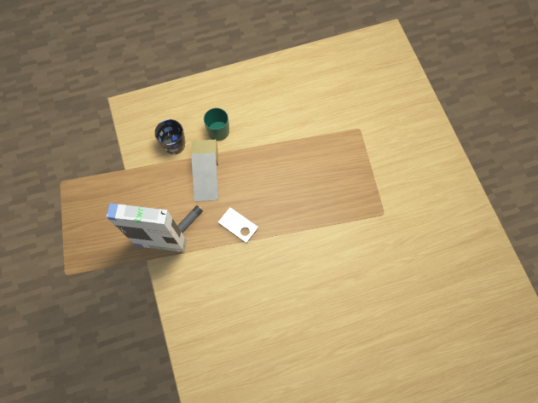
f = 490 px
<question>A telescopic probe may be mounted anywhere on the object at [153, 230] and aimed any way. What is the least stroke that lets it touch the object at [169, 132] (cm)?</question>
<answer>17.7 centimeters</answer>
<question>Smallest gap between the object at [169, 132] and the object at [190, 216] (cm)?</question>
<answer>12.6 centimeters</answer>
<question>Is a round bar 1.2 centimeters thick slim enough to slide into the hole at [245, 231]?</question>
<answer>yes</answer>
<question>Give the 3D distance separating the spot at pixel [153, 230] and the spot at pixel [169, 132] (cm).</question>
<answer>28.4 centimeters</answer>
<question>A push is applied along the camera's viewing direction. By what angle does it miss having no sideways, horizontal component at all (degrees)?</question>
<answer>20 degrees</answer>
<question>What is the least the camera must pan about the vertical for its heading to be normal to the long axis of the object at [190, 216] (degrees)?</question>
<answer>50 degrees</answer>
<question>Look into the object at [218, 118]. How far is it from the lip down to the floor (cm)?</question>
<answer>5.2 centimeters</answer>
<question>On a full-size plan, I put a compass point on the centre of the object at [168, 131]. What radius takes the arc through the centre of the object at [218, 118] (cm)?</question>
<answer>9.9 centimeters</answer>
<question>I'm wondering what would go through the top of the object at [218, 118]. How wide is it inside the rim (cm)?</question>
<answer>4.9 centimeters</answer>
